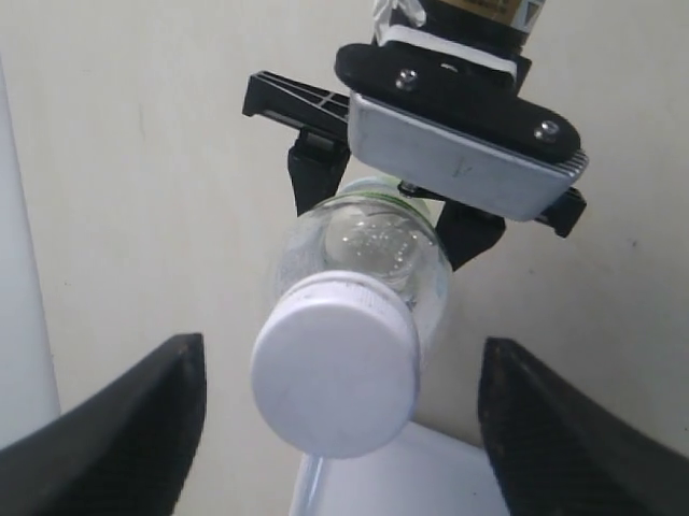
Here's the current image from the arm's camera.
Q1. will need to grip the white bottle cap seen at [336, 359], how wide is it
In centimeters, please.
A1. That'd be about 4 cm.

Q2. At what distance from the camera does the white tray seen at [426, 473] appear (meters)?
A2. Roughly 0.34 m from the viewpoint.

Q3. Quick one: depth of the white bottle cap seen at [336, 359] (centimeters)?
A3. Looks like 12 cm.

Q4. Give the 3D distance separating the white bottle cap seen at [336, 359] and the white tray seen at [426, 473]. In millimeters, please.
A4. Best guess: 262 mm.

